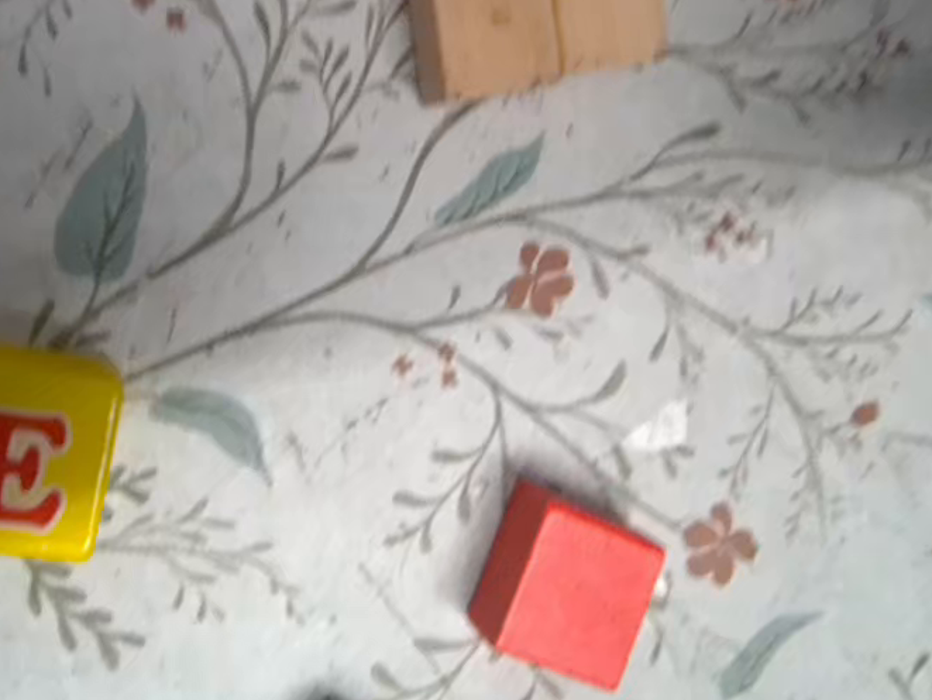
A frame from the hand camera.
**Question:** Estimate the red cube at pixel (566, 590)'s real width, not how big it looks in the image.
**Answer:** In reality, the red cube at pixel (566, 590) is 3.3 cm wide.

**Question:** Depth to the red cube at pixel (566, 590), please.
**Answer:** From the viewpoint of this photo, the red cube at pixel (566, 590) is 19.0 cm away.

